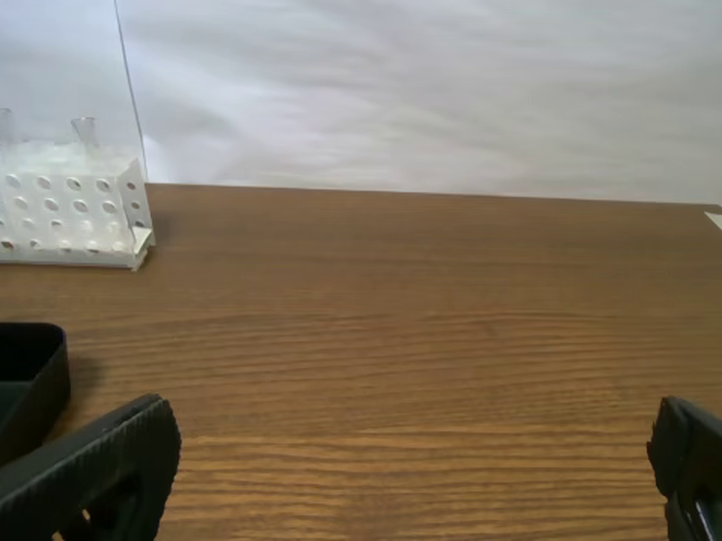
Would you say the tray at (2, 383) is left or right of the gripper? left
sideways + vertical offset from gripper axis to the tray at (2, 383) 26.6 cm to the left / 13.6 cm down
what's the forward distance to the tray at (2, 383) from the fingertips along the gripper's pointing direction 16.4 cm
